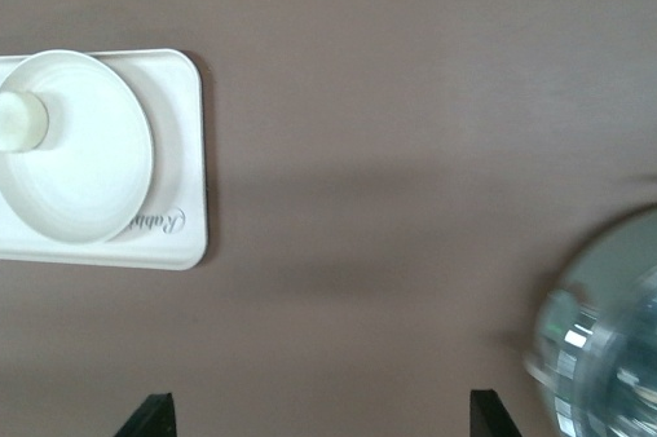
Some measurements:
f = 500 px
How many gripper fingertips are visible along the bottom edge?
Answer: Two dark fingertips.
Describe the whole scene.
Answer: A plain brownish surface is seen from above, with most of the middle left empty. At the left is a white tray holding a round white plate with a small pale rounded object on it, and at the lower right is a shiny, clear round object, partly out of view. Two dark gripper tips poke in at the bottom edge.
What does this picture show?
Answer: It shows a top-down view of a brownish surface with a white plate on a white tray at one side and a clear, shiny round object at the other.
Horizontal and vertical move so the jaws point at the tray near column 184, row 185?
Answer: 16.0 cm left, 5.2 cm up.
The tray near column 184, row 185 — how far ahead of the fingertips along the approach axis?
Answer: 35.3 cm.
